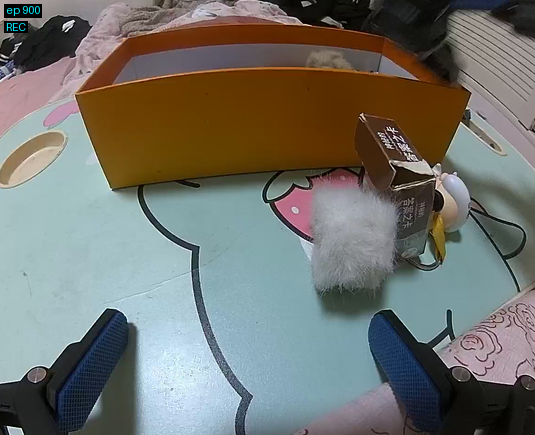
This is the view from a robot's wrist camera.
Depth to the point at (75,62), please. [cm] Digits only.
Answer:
66.2
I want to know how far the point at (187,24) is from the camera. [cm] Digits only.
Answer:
51.5
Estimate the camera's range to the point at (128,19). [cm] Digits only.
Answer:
82.5
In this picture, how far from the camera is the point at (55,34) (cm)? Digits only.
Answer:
76.3
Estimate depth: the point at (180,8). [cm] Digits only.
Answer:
89.1
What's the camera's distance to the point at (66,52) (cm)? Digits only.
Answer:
81.6
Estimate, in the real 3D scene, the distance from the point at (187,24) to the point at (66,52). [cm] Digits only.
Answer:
75.6
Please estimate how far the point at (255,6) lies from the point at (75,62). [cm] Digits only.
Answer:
71.0
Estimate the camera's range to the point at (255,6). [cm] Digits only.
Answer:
91.5
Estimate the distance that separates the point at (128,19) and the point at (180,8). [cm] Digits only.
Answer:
21.3
